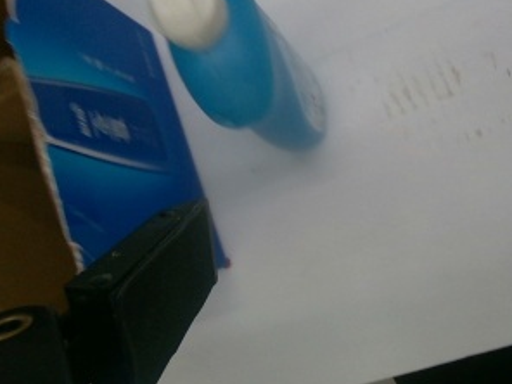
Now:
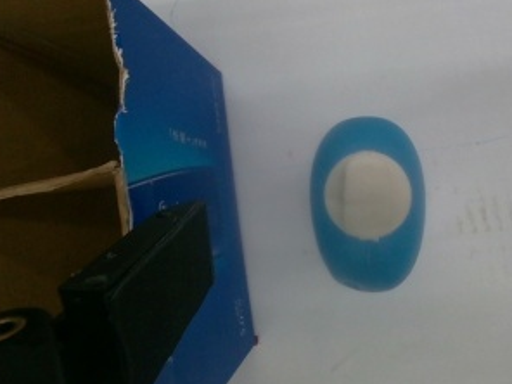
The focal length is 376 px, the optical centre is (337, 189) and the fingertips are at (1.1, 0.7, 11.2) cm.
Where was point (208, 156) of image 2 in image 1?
[137, 90]
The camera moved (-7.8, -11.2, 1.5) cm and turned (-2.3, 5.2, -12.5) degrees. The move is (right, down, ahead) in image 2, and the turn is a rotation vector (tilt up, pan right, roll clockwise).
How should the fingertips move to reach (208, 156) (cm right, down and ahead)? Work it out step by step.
Same point in image 1: (137, 90)
Lens distortion: small
Without the rotation = (137, 90) rotated by (2.3, -5.2, 12.5) degrees = (118, 20)
Disparity in y = 20 - 156 = -136 px
Pixels from centre = 20 - 189 = -169 px
Depth = (focal length * move down - pixels from centre * move ahead) / disparity = (376 * (-11.2) - (-169) * 1.5) / (-136) = (-4211.2 - (-253.5)) / (-136) = -3957.7 / (-136) = 29.1 cm
Right of the camera = (x - centre x) * depth / focal length = (208 - 337) * 29.1 / 376 = -10.0 cm
Down from the camera = (y - centre y) * depth / focal length = (156 - 189) * 29.1 / 376 = -2.6 cm
Offset = (right, down, depth) - fingertips = (-10.0, -2.6, 29.1) - (1.1, 0.7, 11.2) = (-11.1, -3.3, 17.9) cm
Would closing now pinch that exact spot? no
